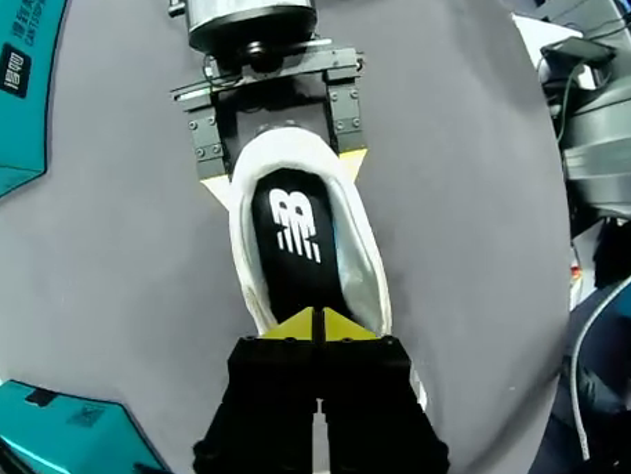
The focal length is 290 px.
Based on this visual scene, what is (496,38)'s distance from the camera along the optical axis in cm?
25.3

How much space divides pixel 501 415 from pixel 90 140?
63.8 centimetres

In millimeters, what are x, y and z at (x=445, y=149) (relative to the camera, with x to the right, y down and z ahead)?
(130, -85, 262)

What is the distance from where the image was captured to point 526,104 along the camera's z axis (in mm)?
266

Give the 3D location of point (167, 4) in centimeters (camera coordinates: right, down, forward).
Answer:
(-17.3, -25.0, 21.7)

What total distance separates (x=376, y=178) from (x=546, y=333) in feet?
1.111

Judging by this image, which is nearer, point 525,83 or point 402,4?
point 402,4

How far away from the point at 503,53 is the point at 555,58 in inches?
19.27

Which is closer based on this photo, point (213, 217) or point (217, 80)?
point (217, 80)

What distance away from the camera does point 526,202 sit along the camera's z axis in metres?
0.279

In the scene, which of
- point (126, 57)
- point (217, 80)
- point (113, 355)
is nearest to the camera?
point (217, 80)

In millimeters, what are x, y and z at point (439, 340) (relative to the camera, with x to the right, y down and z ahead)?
(132, 116, 284)

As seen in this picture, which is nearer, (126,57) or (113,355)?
(126,57)

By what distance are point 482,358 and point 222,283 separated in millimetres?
307

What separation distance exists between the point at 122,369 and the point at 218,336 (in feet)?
0.460

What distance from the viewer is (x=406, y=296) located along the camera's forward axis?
0.274 m

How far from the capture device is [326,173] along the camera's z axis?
0.537ft

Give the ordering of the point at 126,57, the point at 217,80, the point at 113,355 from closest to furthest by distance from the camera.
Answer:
the point at 217,80, the point at 126,57, the point at 113,355

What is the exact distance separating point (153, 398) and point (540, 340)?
501 mm

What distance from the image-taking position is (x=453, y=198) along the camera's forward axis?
26.8cm

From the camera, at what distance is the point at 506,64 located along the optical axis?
10.15 inches

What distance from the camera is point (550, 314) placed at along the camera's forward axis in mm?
301

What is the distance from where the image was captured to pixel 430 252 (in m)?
0.272
